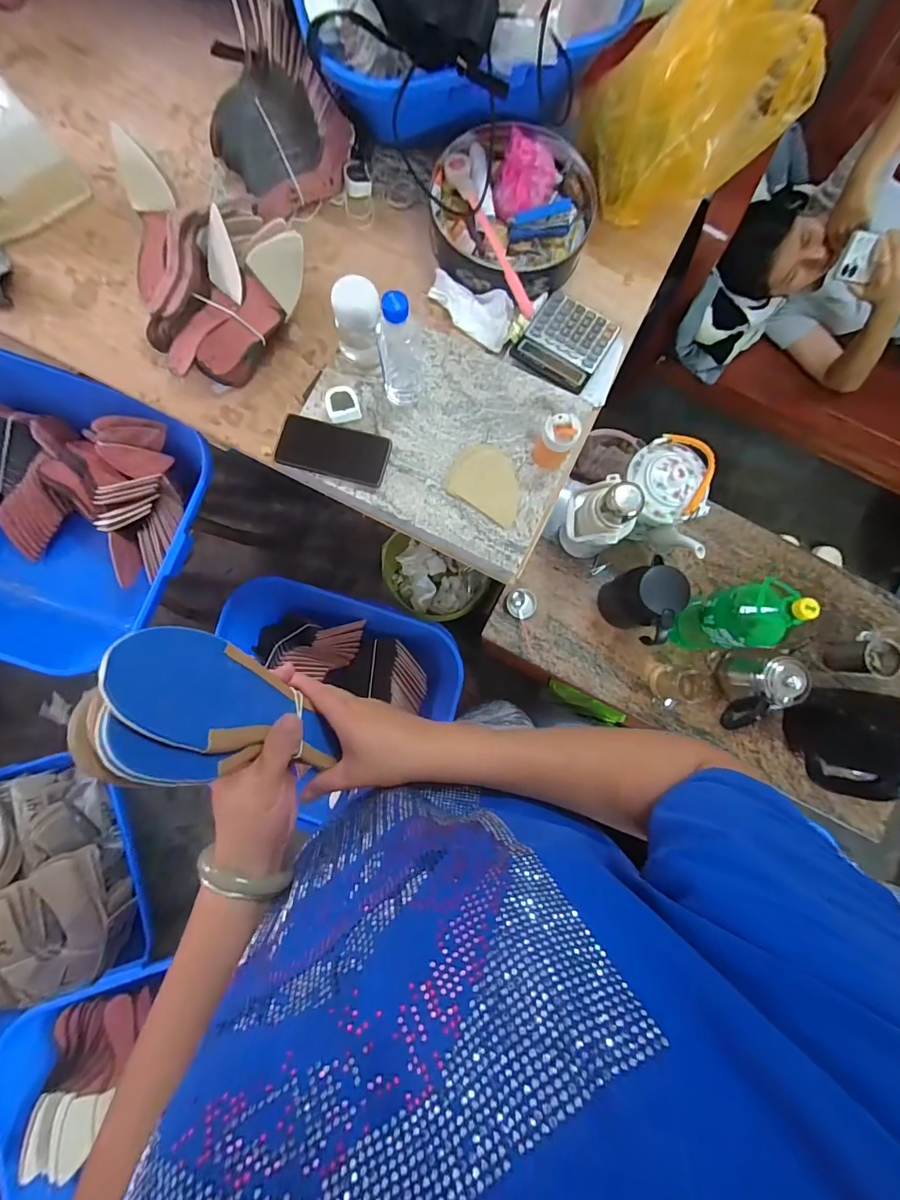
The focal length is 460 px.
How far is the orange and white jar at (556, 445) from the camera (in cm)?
65.8
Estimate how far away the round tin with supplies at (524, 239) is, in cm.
73.5
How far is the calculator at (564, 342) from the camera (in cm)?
75.7
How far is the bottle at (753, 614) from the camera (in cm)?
80.7
